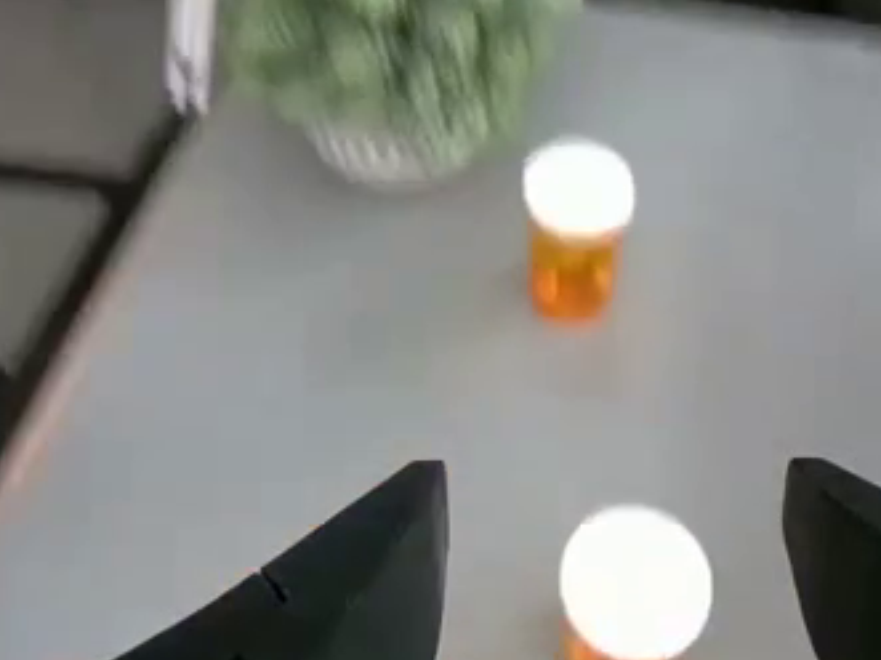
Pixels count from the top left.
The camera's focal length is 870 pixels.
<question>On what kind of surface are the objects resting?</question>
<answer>A plain, flat grey surface</answer>
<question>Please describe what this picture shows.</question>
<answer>A blurry view from above shows two orange containers with white lids and a potted green plant on a grey surface, with dark gripper fingers at the lower edge.</answer>
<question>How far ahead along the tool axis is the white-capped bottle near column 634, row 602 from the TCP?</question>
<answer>Approx. 11.5 cm.</answer>
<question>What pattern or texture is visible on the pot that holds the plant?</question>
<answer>Vertical ridges or stripes</answer>
